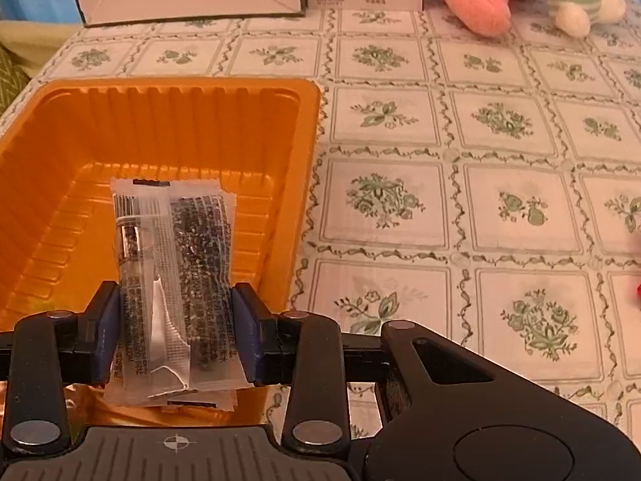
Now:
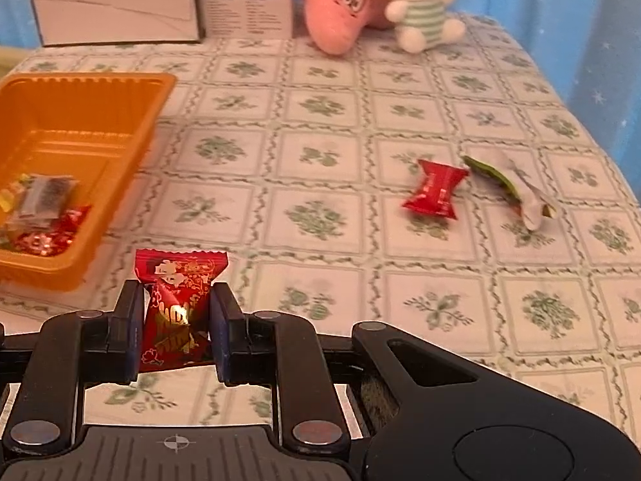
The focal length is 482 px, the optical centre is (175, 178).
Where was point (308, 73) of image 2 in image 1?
[465, 65]
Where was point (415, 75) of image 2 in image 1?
[586, 69]
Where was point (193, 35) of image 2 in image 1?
[295, 5]
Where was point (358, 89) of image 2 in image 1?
[535, 91]
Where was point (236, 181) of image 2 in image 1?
[422, 258]
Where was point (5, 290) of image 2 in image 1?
hidden
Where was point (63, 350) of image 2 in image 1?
on the gripper
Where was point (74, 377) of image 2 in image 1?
on the gripper
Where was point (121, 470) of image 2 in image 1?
on the gripper
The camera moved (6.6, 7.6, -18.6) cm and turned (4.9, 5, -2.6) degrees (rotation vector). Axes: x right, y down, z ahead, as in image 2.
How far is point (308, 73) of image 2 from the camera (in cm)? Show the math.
Same point in image 1: (465, 65)
Lens distortion: too large to triangulate
Depth by eye ≈ 59.5 cm
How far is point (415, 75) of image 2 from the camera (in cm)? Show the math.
Same point in image 1: (586, 69)
Lens distortion: too large to triangulate
Depth by eye ≈ 56.5 cm
